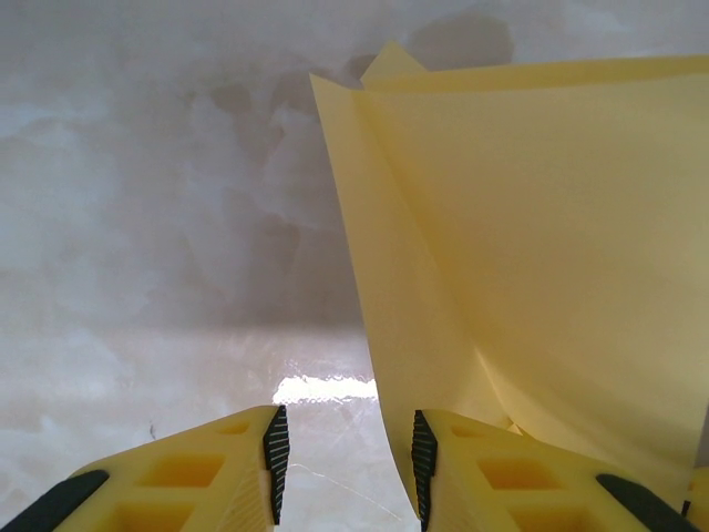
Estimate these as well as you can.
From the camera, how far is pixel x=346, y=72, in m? Maybe 0.109 meters.
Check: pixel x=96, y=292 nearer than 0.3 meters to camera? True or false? true
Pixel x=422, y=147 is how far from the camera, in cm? Its depth is about 11.0 centimeters.
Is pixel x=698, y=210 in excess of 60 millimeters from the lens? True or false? true
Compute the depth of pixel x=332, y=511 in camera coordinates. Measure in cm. The depth is 14.1 centimeters.
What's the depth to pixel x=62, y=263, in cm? Estimated at 12.6 centimeters.
